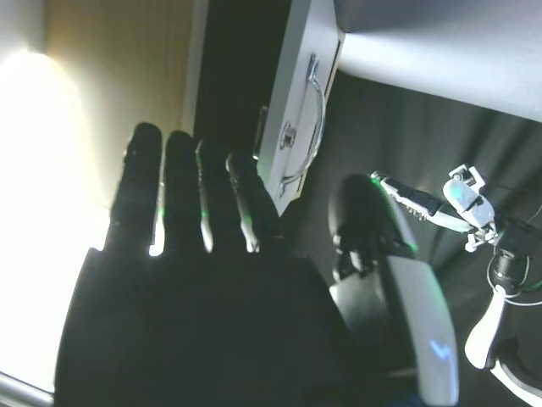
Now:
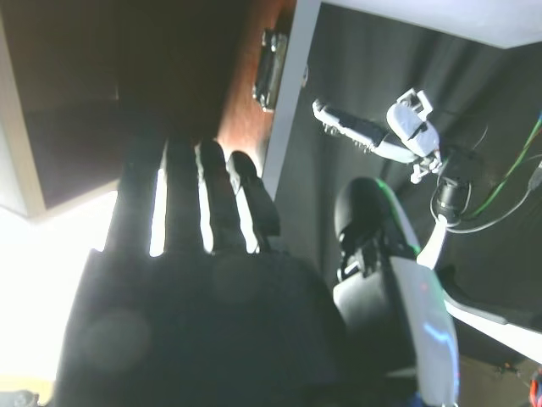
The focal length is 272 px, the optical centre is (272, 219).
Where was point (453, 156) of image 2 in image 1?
[509, 228]
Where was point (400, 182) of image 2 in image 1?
[453, 249]
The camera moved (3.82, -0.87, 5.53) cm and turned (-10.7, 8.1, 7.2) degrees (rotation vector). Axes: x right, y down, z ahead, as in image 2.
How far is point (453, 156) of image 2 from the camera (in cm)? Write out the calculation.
Same point in image 1: (509, 228)
Lens distortion: too large to triangulate
Depth by eye: about 52.1 cm
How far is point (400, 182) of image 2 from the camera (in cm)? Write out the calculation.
Same point in image 1: (453, 249)
Lens distortion: too large to triangulate
Depth by eye: about 104.4 cm
